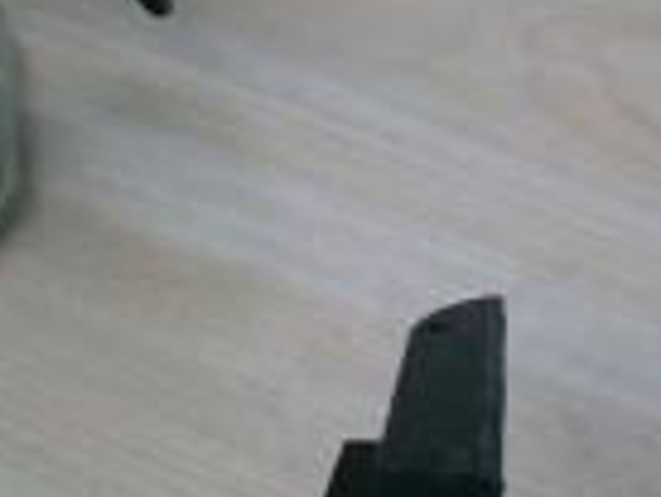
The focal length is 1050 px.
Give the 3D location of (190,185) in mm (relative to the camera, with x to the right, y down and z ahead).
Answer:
(-24, -11, 194)

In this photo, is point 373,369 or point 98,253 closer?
point 373,369

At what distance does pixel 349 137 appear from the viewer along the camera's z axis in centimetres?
19.3

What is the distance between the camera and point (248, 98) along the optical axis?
0.669 feet

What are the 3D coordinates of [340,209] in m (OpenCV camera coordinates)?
(0.002, -0.006, 0.184)

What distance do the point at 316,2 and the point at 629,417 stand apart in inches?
4.30

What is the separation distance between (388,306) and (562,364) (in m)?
0.030

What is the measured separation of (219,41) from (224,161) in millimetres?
31

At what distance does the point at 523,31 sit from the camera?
0.655ft

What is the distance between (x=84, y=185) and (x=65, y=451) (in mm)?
53

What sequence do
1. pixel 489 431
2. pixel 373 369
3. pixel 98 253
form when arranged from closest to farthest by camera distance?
pixel 489 431 < pixel 373 369 < pixel 98 253

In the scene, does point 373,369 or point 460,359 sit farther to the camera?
point 373,369

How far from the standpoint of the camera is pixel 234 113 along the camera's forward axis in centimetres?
20.2

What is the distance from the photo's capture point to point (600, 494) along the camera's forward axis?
0.471 feet

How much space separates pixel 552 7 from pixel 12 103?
0.344 feet

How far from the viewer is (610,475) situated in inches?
5.72

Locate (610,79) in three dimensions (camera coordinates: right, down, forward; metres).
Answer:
(0.051, -0.031, 0.188)

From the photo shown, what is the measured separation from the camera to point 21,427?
0.563ft

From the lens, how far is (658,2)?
0.197m

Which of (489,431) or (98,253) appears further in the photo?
(98,253)

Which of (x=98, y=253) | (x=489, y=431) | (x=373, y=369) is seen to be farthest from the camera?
(x=98, y=253)

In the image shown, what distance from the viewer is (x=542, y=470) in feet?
0.485
